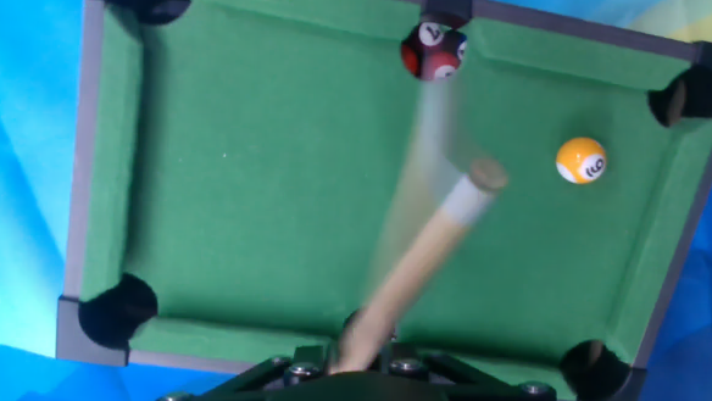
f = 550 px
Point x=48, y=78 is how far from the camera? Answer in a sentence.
The distance between the lens and point x=48, y=78 is 33.7 cm.
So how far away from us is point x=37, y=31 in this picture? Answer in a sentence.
Point x=37, y=31 lies at roughly 33.0 cm from the camera.
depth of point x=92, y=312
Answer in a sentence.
From the viewpoint of this photo, point x=92, y=312 is 31.0 cm away.
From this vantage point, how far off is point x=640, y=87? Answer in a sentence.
Point x=640, y=87 sits 29.5 cm from the camera.
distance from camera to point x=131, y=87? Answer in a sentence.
The photo places point x=131, y=87 at a depth of 27.5 cm.
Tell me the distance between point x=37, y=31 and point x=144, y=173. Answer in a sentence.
Going straight from point x=37, y=31 to point x=144, y=173 covers 11.6 cm.
